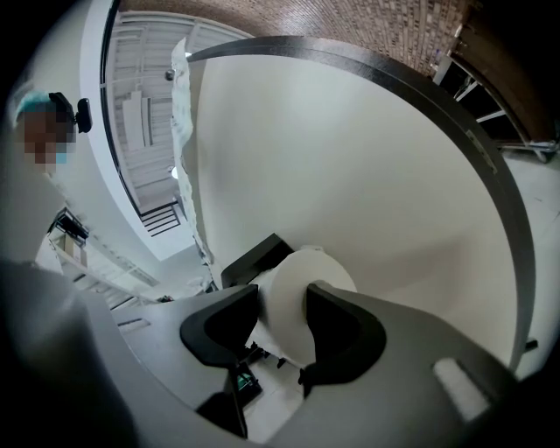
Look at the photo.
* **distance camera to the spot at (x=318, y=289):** 9.5 cm
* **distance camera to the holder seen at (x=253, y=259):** 17.2 cm
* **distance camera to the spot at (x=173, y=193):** 325.5 cm
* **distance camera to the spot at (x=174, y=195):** 323.4 cm
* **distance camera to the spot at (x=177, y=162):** 55.6 cm
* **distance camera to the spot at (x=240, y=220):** 28.7 cm
